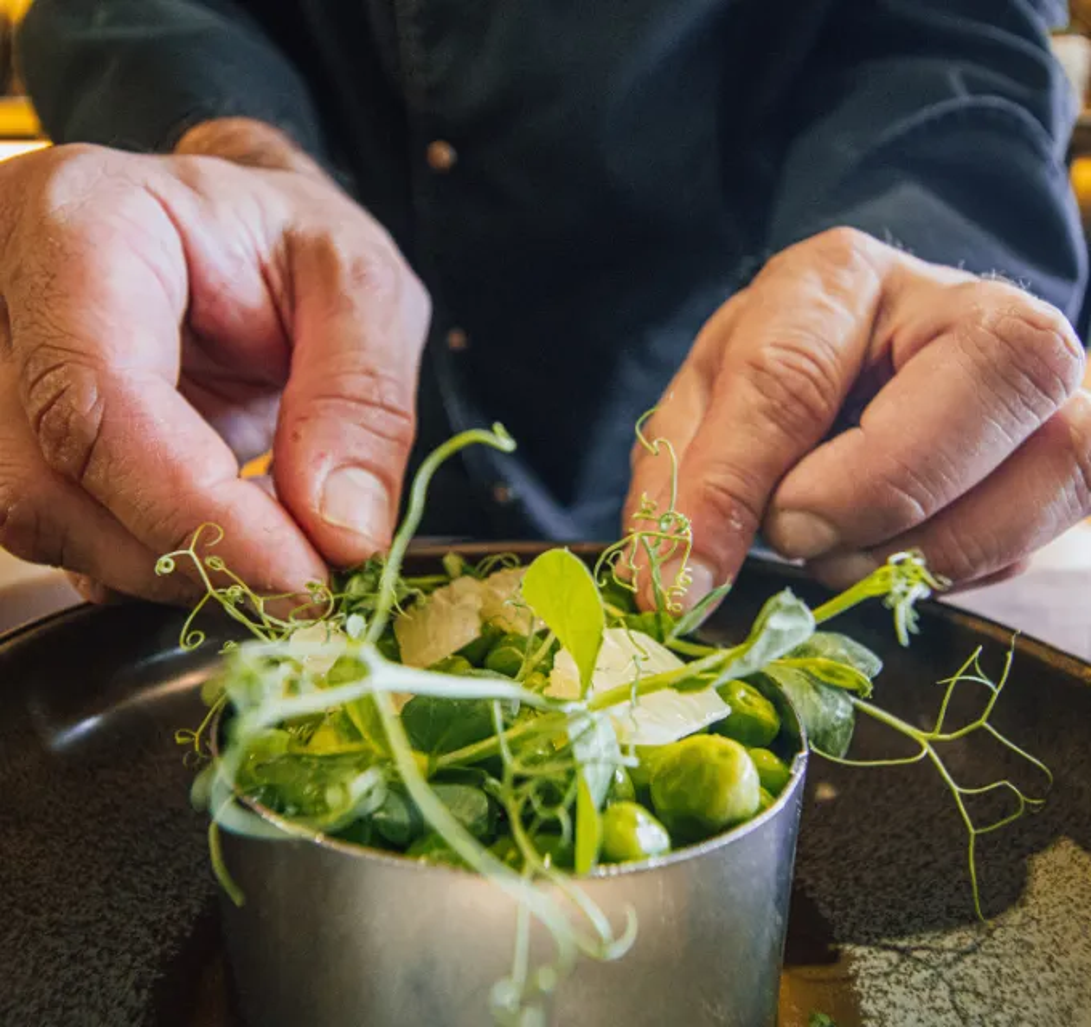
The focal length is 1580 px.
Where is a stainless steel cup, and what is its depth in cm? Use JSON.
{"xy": [467, 925], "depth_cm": 21.4}
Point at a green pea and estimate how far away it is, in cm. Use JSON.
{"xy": [705, 787], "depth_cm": 22.1}
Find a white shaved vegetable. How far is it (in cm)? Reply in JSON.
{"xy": [650, 708], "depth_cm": 24.0}
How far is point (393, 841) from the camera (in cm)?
22.1
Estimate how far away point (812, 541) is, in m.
0.324
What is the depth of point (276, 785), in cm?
22.2
